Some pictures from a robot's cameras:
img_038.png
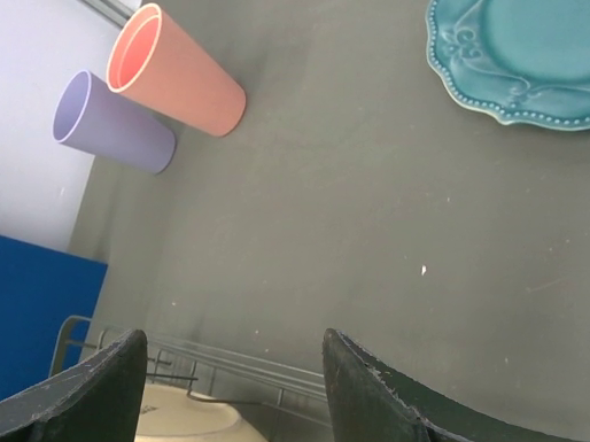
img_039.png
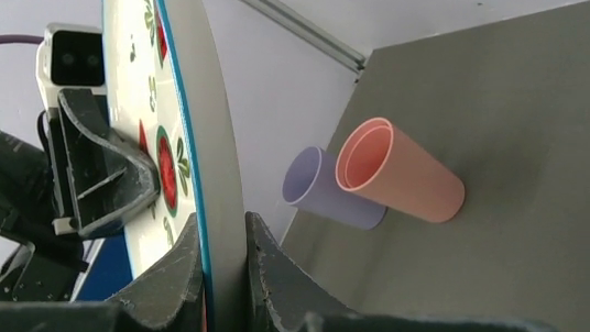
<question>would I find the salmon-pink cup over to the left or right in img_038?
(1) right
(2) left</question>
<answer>2</answer>
